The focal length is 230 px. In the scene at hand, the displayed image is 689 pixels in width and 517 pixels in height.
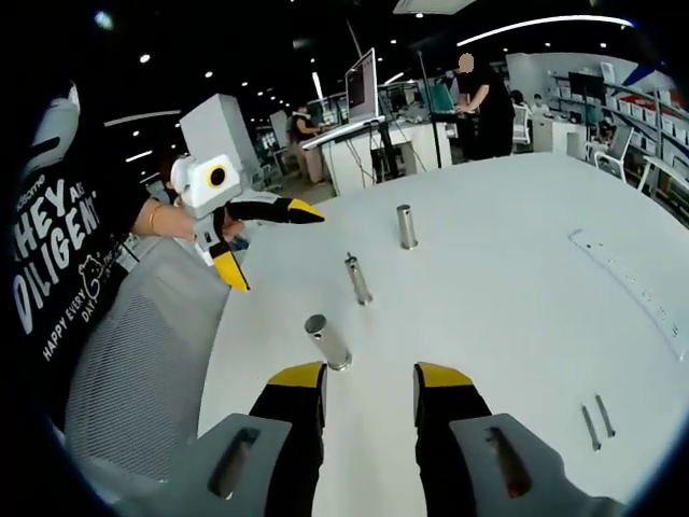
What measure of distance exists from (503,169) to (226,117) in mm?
4331

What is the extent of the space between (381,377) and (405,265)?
0.161m

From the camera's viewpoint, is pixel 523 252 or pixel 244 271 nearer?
pixel 523 252

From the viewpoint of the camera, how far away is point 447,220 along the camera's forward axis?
373mm

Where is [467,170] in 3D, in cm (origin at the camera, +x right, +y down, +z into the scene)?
(30.2, -25.9, 55.0)

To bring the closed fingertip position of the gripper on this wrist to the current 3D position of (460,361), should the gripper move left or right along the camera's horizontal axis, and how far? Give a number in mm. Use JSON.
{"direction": "right", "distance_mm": 88}

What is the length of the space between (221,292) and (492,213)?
1.684ft

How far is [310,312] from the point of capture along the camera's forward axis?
0.924 feet

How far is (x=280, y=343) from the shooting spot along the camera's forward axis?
252 millimetres

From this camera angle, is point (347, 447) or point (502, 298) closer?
point (347, 447)

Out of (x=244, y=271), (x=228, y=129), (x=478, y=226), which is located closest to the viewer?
(x=478, y=226)

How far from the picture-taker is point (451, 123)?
1.768m

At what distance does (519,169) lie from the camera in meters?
0.496

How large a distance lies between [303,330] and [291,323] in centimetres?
2.3

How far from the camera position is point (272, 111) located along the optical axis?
4.090 metres

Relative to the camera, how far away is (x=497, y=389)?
0.145 m

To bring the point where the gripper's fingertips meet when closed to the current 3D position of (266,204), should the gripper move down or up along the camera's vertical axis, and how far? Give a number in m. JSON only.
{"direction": "up", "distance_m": 0.135}

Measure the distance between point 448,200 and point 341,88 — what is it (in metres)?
5.379

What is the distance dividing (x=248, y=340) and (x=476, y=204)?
1.483 feet

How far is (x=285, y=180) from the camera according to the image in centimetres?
455.7

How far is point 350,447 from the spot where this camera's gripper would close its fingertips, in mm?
91

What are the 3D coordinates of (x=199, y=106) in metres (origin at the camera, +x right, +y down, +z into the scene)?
(-2.906, -2.859, 2.610)

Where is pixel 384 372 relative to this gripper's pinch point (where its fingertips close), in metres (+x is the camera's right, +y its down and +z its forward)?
(0.019, 0.039, 0.068)

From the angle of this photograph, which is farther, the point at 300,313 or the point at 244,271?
the point at 244,271

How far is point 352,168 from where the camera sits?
188.7 cm

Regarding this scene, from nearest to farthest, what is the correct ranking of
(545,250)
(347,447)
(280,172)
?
(347,447)
(545,250)
(280,172)

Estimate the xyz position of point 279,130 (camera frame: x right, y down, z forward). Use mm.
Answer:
(-1817, -3004, 4324)
